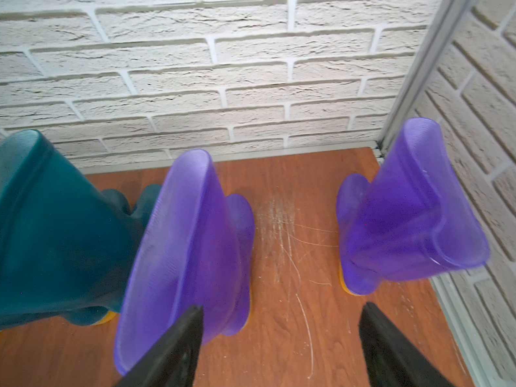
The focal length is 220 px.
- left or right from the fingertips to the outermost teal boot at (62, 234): Left
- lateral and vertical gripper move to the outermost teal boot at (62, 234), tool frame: 26 cm left, 7 cm down
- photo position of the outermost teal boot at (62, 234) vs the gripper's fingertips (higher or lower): Higher
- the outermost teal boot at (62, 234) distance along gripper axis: 14 cm
